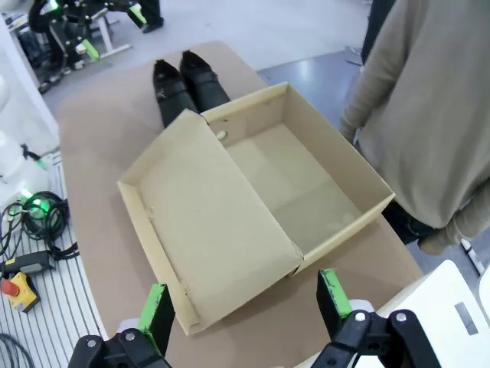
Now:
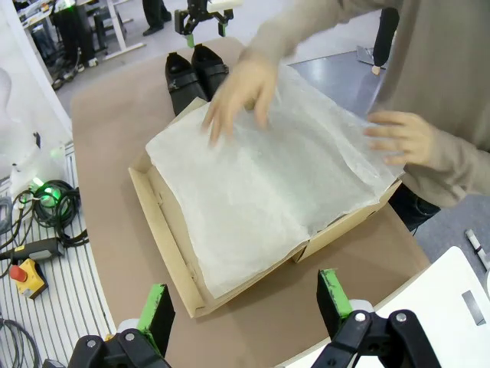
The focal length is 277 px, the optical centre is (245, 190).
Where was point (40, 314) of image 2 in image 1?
[33, 328]
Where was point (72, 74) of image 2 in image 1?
[58, 77]
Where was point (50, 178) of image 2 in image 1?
[38, 189]
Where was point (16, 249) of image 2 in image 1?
[7, 262]
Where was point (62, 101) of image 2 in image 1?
[49, 105]
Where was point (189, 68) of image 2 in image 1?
[177, 76]
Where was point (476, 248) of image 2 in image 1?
[467, 249]
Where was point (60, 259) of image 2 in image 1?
[52, 272]
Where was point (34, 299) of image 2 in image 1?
[27, 313]
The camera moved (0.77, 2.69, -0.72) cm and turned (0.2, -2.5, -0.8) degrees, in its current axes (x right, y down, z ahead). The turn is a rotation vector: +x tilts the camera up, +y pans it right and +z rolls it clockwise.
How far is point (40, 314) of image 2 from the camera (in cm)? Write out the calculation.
Same point in image 1: (33, 328)
Lens distortion: too large to triangulate
Depth by eye ≈ 52.8 cm
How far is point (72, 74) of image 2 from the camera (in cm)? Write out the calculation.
Same point in image 1: (58, 77)
Lens distortion: too large to triangulate
Depth by eye ≈ 234.8 cm
